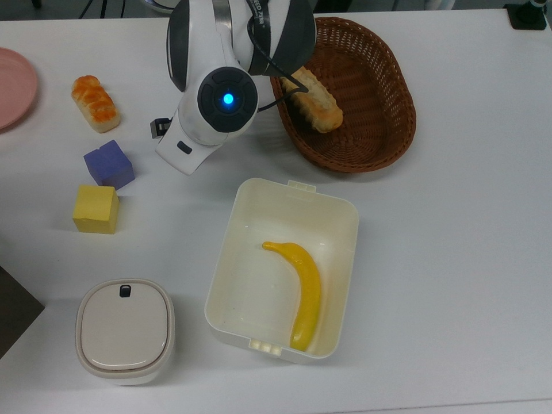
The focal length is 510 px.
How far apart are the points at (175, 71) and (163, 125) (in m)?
0.195
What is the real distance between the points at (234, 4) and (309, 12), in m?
0.092
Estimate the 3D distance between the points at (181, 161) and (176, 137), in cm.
3.4
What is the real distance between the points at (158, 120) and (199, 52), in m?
0.233
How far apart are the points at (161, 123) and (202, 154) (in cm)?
12.6
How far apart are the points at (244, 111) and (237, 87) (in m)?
0.028
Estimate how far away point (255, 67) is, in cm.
63.0
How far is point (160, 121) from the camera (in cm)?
80.0
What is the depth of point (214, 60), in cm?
56.9
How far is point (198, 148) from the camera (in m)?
0.707
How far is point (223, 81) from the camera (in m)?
0.563
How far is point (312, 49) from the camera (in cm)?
63.5
